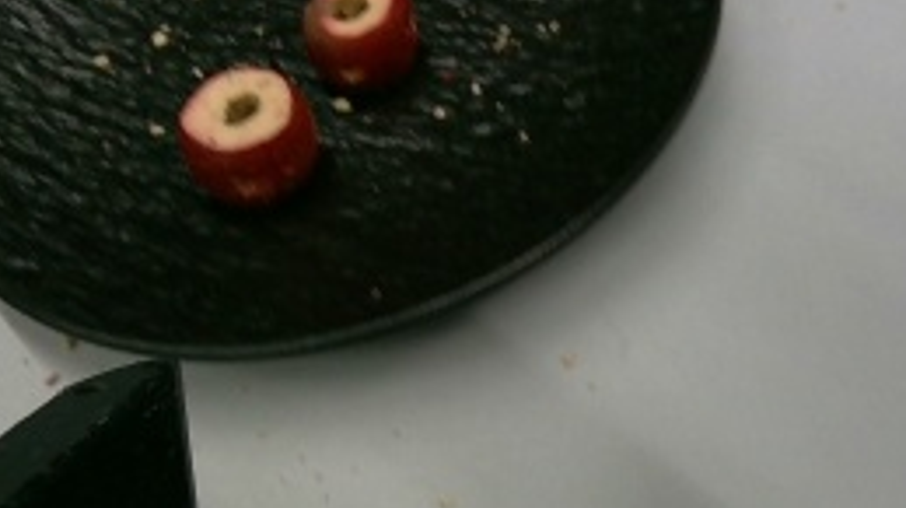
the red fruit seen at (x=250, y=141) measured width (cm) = 2.9
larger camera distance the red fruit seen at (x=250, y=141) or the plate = plate
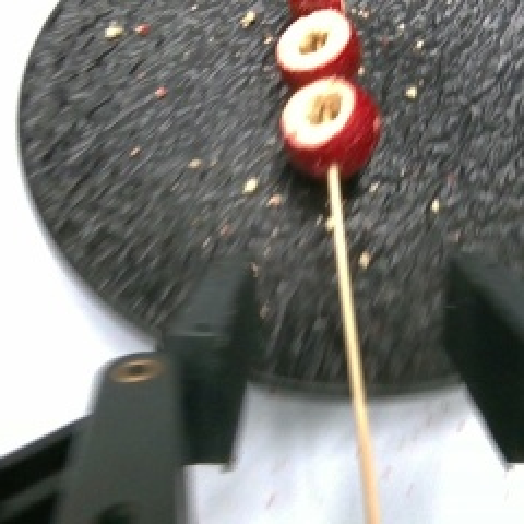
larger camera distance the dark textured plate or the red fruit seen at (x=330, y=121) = dark textured plate
